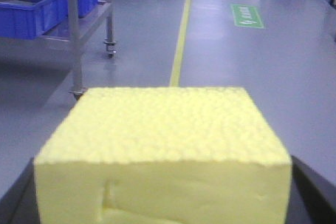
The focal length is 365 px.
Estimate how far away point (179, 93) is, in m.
0.103
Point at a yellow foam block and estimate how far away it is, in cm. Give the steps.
Pixel: (163, 176)
Edge pixels: (34, 179), (291, 179)
Span in pixels = 291 - 34 = 257 px
True span ≈ 5.4 cm
Depth = focal length × true span / span in pixels = 365 × 5.4 / 257 = 7.7 cm
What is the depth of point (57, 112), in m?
1.931
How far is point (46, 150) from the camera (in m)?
0.080
